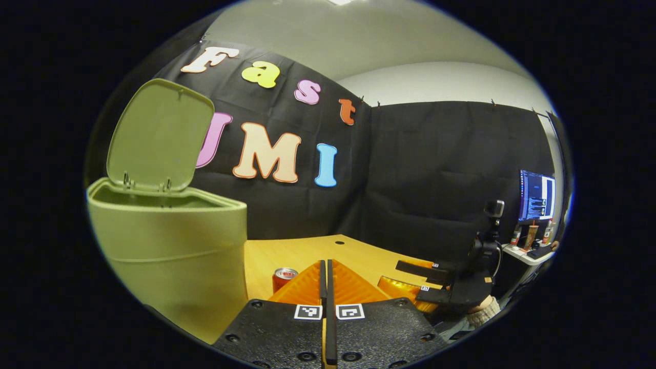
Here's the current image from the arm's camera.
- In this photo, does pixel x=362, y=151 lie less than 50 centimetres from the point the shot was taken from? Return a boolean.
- False
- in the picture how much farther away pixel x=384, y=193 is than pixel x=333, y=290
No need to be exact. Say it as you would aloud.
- One hundred centimetres.
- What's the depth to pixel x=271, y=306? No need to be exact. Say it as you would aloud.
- Six centimetres.
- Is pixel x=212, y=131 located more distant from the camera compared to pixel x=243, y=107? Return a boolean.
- False
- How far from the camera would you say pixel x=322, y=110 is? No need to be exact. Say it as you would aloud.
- Ninety-five centimetres.
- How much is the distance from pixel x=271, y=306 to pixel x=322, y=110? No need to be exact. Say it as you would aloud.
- One hundred nine centimetres.
